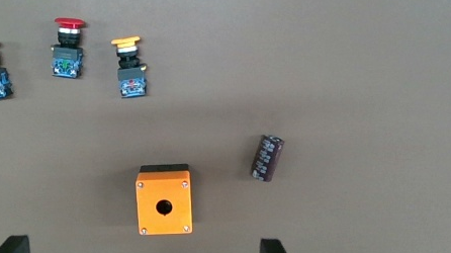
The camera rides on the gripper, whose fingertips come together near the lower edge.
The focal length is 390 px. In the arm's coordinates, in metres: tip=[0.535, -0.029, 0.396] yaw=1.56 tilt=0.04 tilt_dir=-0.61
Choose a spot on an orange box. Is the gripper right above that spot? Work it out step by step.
Orange box: pixel (164, 197)
Where the gripper would land: (170, 105)
Error right in the picture ~ -0.009 m
Error up in the picture ~ -0.114 m
Picture right, in the arm's axes = (cos(yaw), sin(yaw)) = (cos(1.56), sin(1.56)) = (0.011, 1.000)
Picture up, in the arm's axes = (-sin(yaw), cos(yaw)) = (-1.000, 0.011)
Move = error right * picture right + error up * picture up = -0.009 * (0.011, 1.000) + (-0.114) * (-1.000, 0.011) = (0.114, -0.010) m
Goal = tip + move = (0.535, -0.029) + (0.114, -0.010) = (0.649, -0.039) m
Length of the move = sqrt(0.114**2 + (-0.010)**2) = 0.114 m
Lined up (within 0.02 m)? 0.114 >= 0.02, so no
